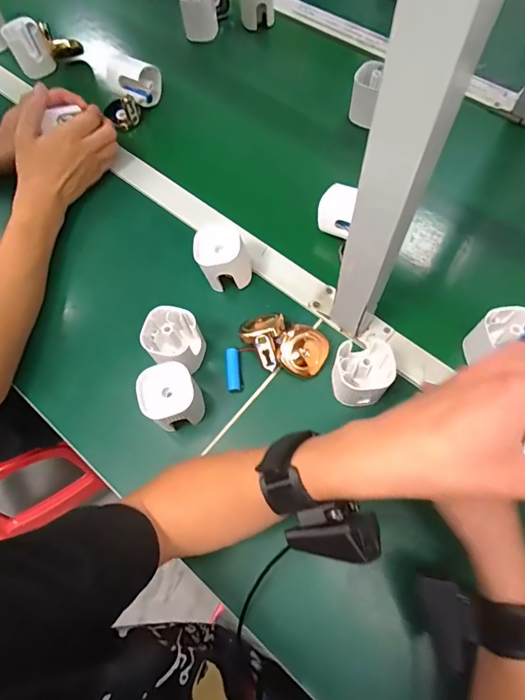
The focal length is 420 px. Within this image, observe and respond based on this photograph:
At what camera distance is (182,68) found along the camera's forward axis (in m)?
0.74

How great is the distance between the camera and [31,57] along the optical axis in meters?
0.67

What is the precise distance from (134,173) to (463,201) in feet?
1.84

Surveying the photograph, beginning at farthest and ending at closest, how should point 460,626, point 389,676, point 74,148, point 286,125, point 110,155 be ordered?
point 286,125 → point 110,155 → point 74,148 → point 389,676 → point 460,626

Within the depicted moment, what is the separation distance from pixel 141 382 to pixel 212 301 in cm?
17.8

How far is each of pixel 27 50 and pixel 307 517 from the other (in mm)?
808

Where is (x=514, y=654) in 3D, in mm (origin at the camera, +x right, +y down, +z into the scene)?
(178, 216, 296)

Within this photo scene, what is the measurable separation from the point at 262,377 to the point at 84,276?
0.28 m

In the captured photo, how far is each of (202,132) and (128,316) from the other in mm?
441

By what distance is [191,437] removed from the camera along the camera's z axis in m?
0.47

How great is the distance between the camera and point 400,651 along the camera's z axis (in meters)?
0.38

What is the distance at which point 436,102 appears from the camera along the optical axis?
0.22 m

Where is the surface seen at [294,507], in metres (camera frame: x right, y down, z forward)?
(0.022, 0.108, 0.286)

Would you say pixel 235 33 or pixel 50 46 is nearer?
pixel 50 46

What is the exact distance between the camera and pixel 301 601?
0.40 m

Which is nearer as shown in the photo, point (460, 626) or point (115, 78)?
point (460, 626)

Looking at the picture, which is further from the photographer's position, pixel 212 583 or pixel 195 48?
pixel 195 48

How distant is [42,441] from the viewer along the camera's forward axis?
687 millimetres

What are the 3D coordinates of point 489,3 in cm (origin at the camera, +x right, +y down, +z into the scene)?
(10.0, -15.2, 18.3)

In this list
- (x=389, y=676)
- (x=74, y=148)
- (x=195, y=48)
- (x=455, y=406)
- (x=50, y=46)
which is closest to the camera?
(x=455, y=406)

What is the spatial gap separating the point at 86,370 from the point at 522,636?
0.49 meters

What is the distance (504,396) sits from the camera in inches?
8.53

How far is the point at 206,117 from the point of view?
0.78m
